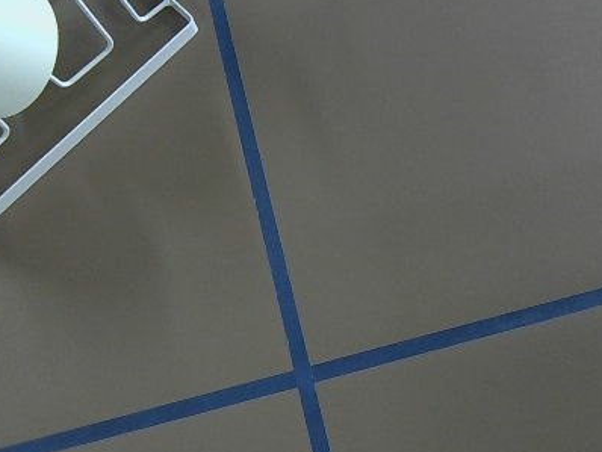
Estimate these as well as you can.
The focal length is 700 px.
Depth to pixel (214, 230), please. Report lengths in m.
0.44 metres, roughly.
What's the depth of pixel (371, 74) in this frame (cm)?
Estimated at 46 centimetres.
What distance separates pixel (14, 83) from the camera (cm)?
Somewhere near 37 centimetres.
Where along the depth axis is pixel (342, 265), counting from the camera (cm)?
43 centimetres or so.
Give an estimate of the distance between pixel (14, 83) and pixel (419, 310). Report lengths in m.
Looks like 0.26 metres.
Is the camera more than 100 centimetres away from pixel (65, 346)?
No.
